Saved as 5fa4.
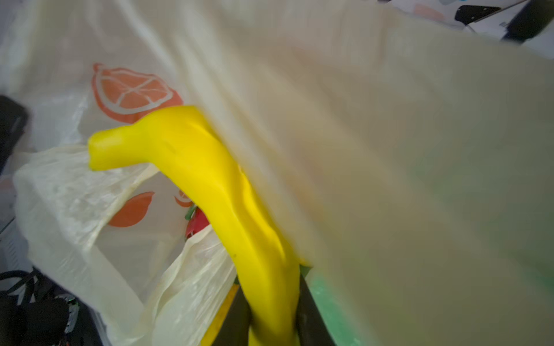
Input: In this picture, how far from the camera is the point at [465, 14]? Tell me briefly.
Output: It's 331 millimetres away.
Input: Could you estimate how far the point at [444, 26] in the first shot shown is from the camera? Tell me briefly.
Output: 334 millimetres or so.
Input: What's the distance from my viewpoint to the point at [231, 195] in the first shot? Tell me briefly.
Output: Close to 66 millimetres.
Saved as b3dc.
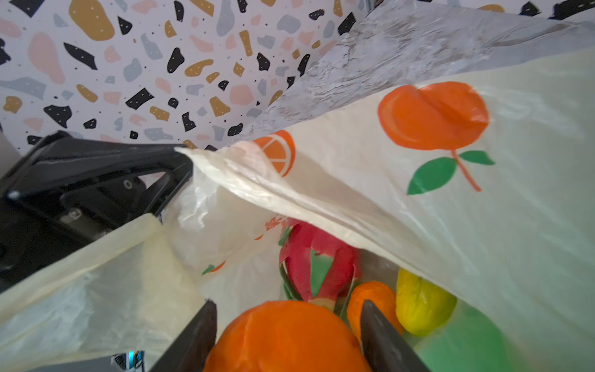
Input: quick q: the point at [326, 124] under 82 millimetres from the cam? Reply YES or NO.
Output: NO
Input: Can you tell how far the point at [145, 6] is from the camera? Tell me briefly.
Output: Around 397 millimetres.
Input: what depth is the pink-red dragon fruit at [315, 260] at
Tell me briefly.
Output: Maybe 225 millimetres.
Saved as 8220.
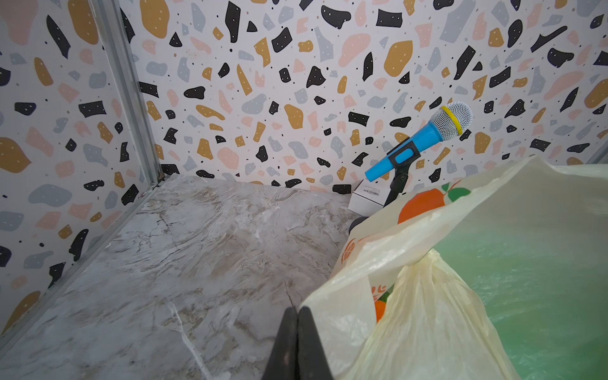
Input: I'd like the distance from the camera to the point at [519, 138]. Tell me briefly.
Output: Approximately 556 millimetres.
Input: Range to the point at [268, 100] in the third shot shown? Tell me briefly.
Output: That's 504 millimetres.
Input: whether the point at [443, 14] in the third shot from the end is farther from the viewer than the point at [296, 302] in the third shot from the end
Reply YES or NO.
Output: YES
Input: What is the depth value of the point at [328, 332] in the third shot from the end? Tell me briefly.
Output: Somewhere near 61 millimetres.
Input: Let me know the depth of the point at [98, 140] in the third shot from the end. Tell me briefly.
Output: I'd say 76 millimetres.
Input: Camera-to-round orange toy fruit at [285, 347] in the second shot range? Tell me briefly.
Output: About 67 millimetres.
